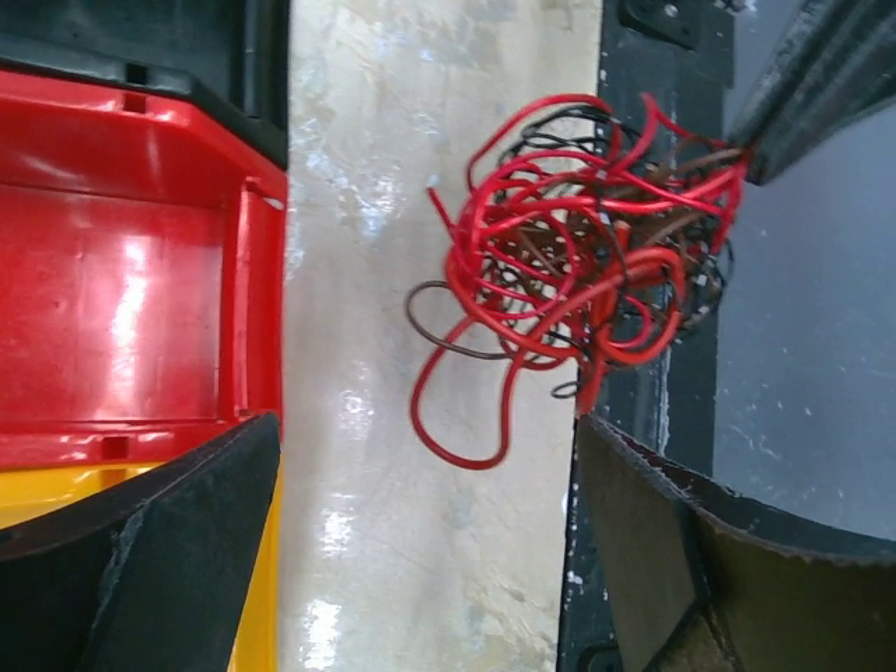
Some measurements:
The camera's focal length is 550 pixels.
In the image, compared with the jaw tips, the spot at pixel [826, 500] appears lower.
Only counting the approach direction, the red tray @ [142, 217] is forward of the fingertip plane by 12.4 centimeters.
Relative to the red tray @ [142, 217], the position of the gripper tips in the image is lower.
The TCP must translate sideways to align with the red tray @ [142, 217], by 13.3 centimeters to the left.
